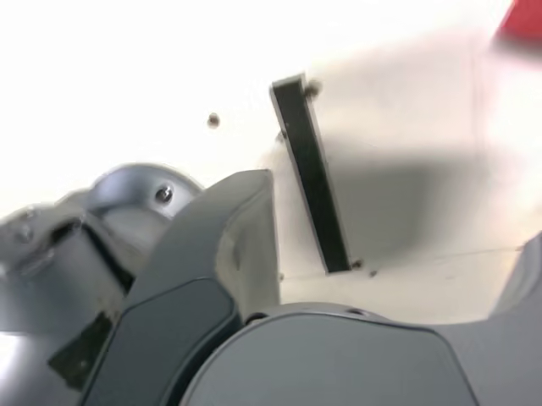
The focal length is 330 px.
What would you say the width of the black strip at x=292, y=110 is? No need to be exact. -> Best guess: 0.02 metres.
